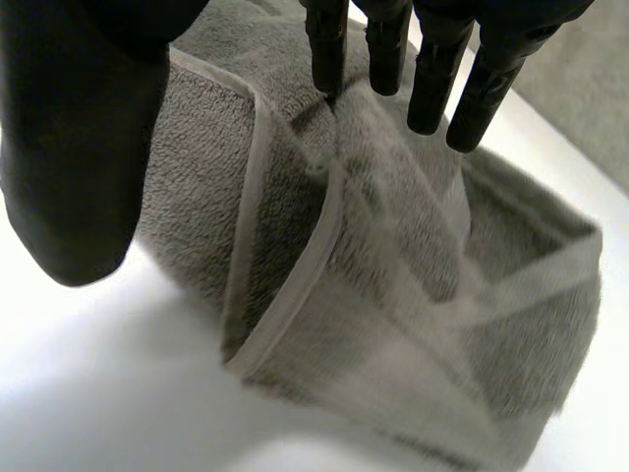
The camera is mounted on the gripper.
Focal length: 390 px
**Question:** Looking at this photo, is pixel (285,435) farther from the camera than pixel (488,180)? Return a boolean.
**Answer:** False

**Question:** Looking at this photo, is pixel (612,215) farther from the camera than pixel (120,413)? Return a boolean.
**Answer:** True

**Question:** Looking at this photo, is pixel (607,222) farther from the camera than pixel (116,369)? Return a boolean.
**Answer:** True

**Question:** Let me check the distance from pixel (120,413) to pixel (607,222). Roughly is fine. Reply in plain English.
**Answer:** 54 cm

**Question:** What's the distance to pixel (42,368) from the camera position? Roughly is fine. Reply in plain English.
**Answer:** Somewhere near 16 cm.

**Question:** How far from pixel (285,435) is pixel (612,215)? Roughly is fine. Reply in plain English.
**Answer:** Roughly 52 cm.

